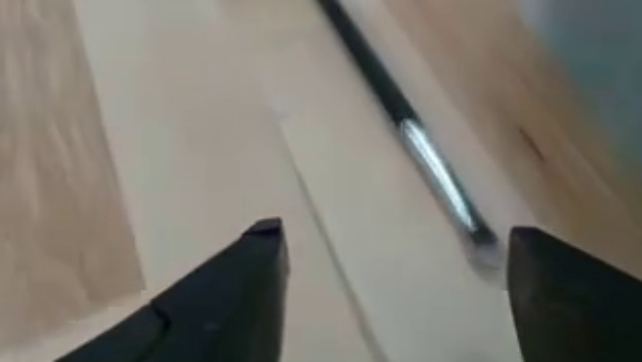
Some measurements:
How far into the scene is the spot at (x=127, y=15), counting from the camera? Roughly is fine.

Approx. 21 centimetres.

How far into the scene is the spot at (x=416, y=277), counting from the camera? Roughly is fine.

Approx. 15 centimetres.

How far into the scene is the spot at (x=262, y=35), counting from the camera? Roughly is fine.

Approx. 20 centimetres.

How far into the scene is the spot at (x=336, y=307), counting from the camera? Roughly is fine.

Approx. 15 centimetres.

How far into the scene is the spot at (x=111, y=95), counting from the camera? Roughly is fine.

Approx. 20 centimetres.

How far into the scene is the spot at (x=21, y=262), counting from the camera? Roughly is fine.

Approx. 17 centimetres.

